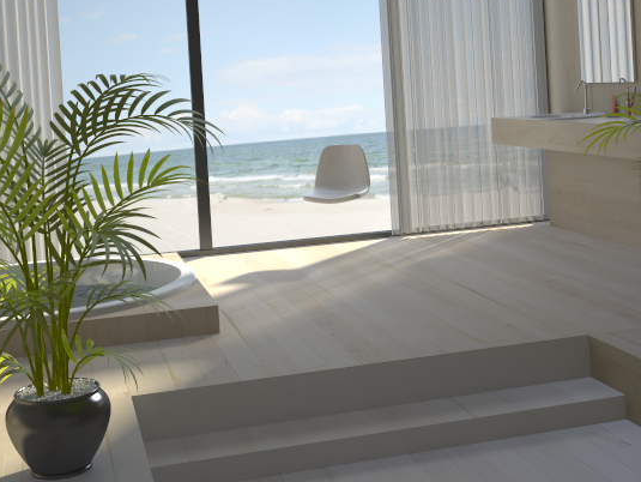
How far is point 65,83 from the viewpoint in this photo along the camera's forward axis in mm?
16475

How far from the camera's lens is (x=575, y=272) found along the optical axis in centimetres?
567

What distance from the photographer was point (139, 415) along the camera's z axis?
398 cm

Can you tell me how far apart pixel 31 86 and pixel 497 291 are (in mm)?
3132

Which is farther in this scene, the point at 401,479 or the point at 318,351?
the point at 318,351

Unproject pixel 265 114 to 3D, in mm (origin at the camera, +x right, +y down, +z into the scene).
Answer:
(-901, -2054, 17213)

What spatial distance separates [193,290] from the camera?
5.19 meters

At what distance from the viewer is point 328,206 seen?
1751cm

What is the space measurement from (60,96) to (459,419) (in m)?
3.62

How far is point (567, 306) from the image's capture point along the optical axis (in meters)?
4.92

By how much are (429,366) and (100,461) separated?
1.42m

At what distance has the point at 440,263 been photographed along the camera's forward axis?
6202 millimetres

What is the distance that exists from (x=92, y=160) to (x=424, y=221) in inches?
414

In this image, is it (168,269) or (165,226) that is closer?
(168,269)

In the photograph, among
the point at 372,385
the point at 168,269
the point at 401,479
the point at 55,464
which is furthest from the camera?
the point at 168,269

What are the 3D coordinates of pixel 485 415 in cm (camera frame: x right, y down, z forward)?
(61, 64, 403)

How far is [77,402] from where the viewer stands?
124 inches

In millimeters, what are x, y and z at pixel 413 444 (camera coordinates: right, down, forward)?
(339, 724, 3959)

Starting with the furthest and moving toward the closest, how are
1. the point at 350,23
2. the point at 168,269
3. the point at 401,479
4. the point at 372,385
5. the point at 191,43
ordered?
1. the point at 350,23
2. the point at 191,43
3. the point at 168,269
4. the point at 372,385
5. the point at 401,479

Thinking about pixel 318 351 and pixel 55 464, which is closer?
pixel 55 464

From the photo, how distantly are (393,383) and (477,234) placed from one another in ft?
10.3

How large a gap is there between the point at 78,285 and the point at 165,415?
2.29 m

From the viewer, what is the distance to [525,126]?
21.8 feet
